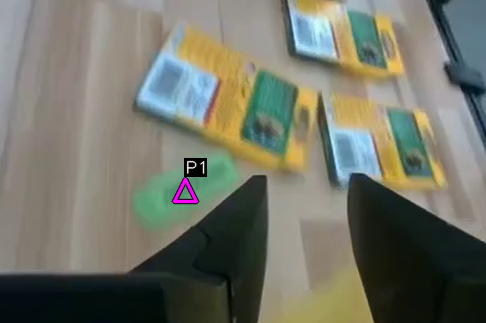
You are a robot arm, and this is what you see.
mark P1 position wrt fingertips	Left: 2.4 in; down: 2.4 in; forward: 4.2 in
